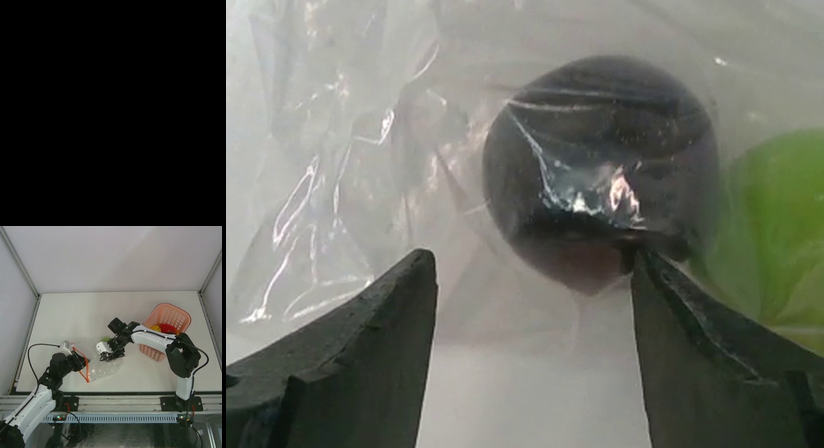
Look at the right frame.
How far am I from the blackish round fruit at <600, 169>, measured at the fingertips? Give it in centimeters. Leave out the unit.

2.8

